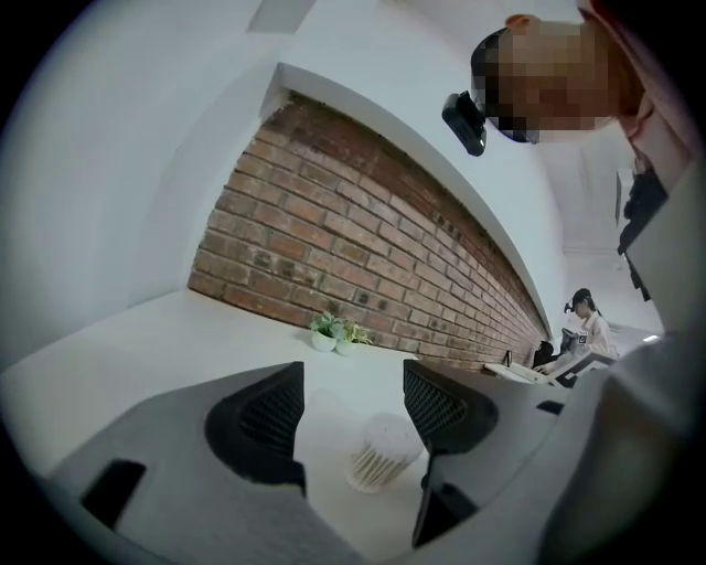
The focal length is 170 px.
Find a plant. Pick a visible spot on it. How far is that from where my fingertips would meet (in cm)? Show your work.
Where the fingertips would meet: at (364, 358), depth ≈ 11.0 cm
Plant: at (327, 324), depth ≈ 37.7 cm
Ahead = object depth − fingertip depth = 37.7 − 11.0 = 26.7 cm
Right of the fingertips ≈ -6.9 cm
Down from the fingertips ≈ 4.7 cm
Distance = √(ahead² + right² + down²) = √(26.7² + (-6.9)² + 4.7²) = 28.0 cm
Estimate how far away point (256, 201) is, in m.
0.390
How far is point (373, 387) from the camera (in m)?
0.306
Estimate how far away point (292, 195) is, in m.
0.423
